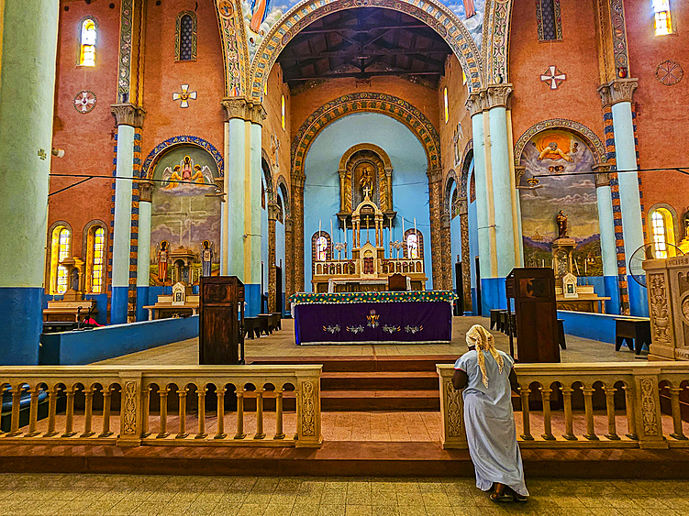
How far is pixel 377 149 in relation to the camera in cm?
2100

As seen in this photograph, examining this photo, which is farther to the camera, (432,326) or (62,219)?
(62,219)

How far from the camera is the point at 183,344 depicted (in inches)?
354

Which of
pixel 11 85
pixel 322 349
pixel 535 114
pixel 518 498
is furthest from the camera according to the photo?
pixel 535 114

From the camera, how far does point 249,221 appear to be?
12860 millimetres

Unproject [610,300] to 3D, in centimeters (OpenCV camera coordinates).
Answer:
(688, 109, 1139)

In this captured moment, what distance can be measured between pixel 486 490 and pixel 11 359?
4.51 meters

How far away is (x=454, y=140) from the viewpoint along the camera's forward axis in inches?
641

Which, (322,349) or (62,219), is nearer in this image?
(322,349)

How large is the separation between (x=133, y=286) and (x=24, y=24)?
918 centimetres

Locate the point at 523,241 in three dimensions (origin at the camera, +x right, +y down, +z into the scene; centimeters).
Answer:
(487, -45, 1202)

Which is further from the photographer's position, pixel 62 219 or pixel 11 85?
pixel 62 219

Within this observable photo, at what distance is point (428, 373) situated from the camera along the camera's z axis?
18.5 feet

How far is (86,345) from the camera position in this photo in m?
5.99

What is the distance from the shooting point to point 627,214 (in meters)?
11.6

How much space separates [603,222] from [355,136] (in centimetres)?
1237

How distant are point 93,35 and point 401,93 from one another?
38.6ft

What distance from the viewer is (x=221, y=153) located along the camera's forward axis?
1328 centimetres

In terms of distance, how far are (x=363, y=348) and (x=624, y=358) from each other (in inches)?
144

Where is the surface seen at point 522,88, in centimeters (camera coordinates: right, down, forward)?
(506, -482, 1255)

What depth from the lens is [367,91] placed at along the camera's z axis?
19.6 m

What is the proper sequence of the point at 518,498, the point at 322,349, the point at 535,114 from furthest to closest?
the point at 535,114 > the point at 322,349 > the point at 518,498

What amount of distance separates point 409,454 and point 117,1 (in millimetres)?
15928
